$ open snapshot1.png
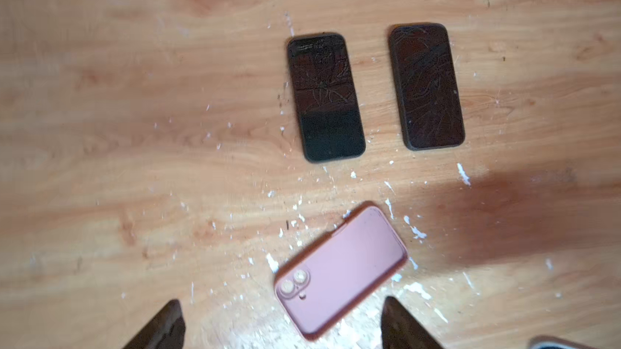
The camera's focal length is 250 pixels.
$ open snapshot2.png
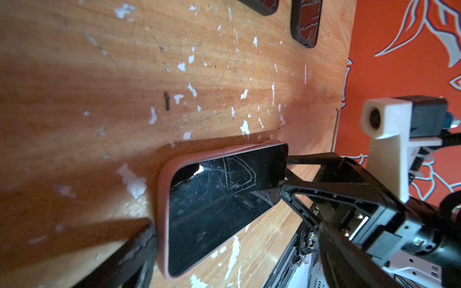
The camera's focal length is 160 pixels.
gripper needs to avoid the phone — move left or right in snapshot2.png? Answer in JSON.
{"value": "right"}
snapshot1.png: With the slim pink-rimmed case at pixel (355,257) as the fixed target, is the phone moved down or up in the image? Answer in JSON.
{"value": "down"}
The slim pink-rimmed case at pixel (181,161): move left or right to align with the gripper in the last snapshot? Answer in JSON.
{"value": "right"}
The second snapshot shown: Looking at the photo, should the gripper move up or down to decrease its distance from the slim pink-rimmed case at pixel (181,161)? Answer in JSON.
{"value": "up"}
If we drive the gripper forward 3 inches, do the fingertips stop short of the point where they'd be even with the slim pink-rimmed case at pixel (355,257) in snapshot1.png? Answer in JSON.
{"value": true}
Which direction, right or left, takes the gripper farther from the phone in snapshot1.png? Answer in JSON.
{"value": "left"}
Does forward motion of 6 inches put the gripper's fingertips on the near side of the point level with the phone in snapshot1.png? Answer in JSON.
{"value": true}
